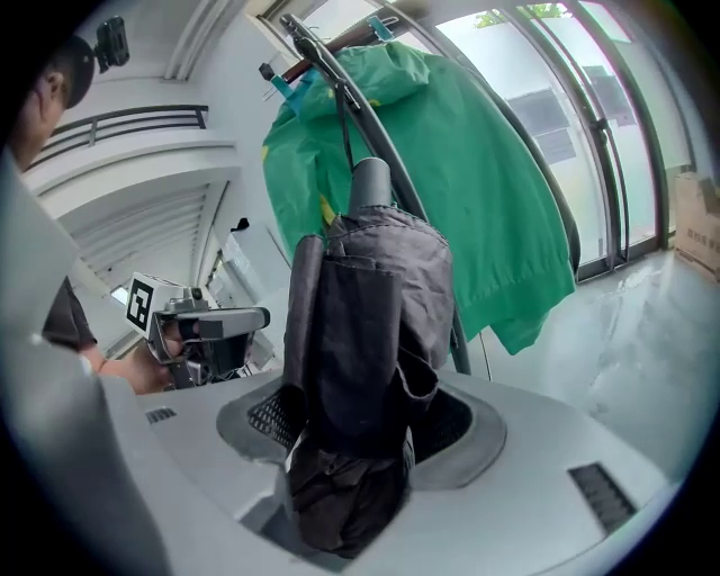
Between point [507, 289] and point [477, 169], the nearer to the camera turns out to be point [477, 169].
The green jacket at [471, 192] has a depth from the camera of 0.22 m.
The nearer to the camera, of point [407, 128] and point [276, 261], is point [407, 128].
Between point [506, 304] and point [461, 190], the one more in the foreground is point [461, 190].
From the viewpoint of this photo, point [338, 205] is 0.27 m away.
